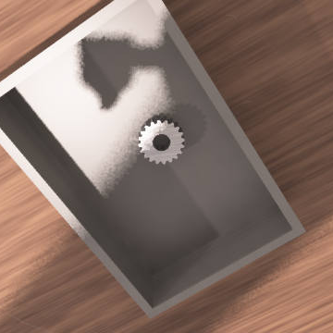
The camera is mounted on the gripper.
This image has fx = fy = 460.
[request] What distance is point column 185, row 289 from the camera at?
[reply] approximately 24.2 centimetres
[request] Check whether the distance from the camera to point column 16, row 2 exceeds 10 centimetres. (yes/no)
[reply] yes
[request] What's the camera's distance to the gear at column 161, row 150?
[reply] approximately 23.4 centimetres
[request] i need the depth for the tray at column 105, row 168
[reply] approximately 24.5 centimetres
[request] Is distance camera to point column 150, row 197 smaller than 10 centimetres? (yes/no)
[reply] no
